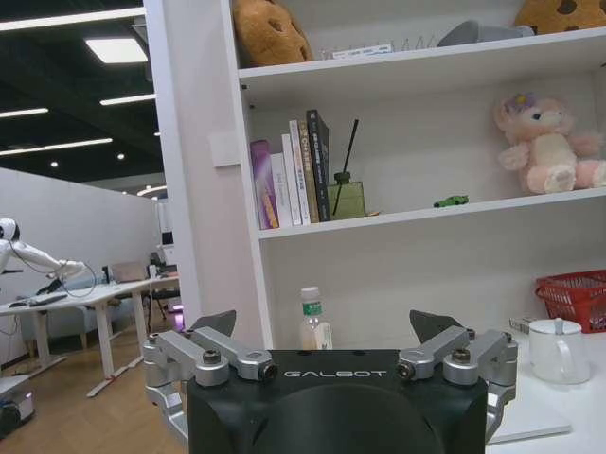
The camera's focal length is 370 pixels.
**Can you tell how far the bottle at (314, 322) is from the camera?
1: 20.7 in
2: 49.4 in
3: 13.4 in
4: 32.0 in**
4

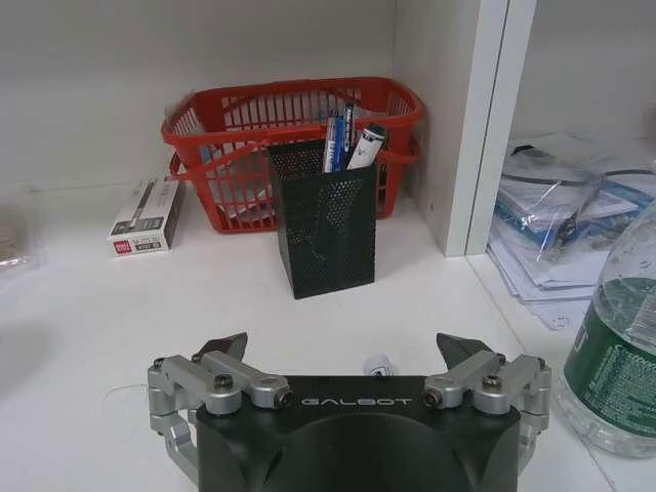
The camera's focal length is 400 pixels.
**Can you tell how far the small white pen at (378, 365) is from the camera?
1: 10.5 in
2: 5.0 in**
1

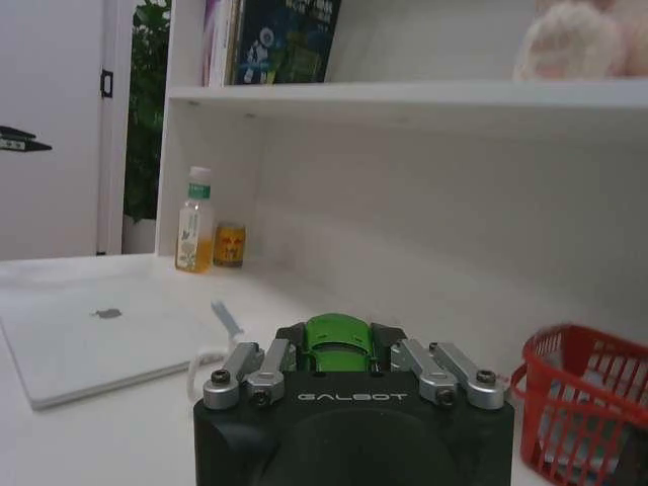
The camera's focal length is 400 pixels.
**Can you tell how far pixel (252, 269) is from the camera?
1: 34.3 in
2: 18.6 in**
1

